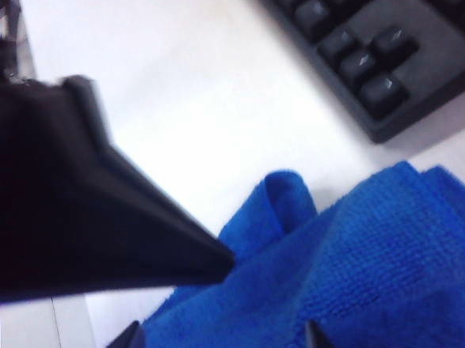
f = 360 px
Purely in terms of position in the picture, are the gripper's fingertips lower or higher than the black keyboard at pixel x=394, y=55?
lower

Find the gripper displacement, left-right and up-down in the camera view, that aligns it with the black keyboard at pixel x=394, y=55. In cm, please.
7.5 right / 4.2 up

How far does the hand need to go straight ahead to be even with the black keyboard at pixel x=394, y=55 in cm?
12.9

